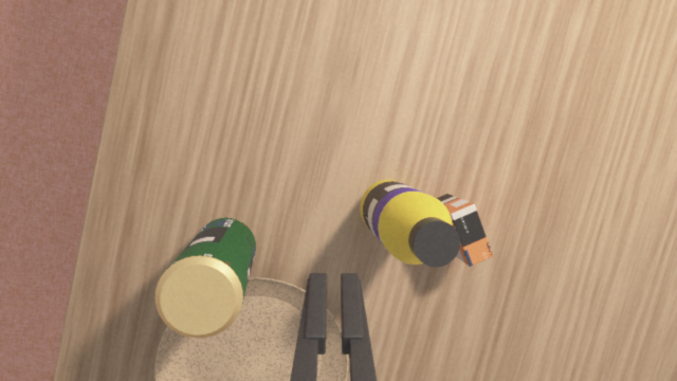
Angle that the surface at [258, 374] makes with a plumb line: 90 deg
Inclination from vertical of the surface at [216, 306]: 90 deg
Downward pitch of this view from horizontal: 80 deg
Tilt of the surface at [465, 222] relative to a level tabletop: 0 deg
